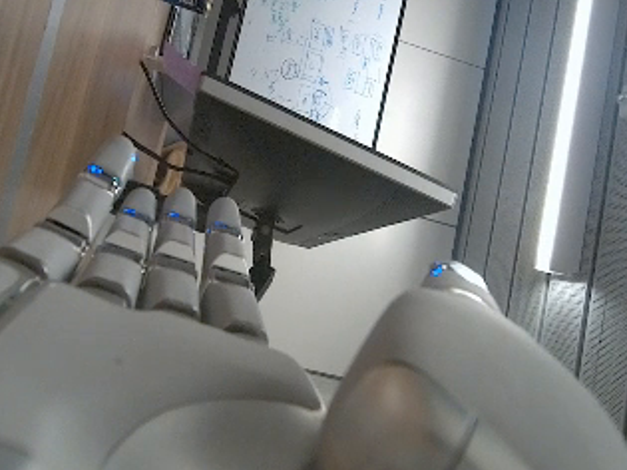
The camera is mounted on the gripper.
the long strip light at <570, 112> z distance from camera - 179.5 centimetres
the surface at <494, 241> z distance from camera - 225.4 centimetres
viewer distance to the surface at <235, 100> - 53.3 centimetres
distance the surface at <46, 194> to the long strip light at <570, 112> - 193.8 centimetres
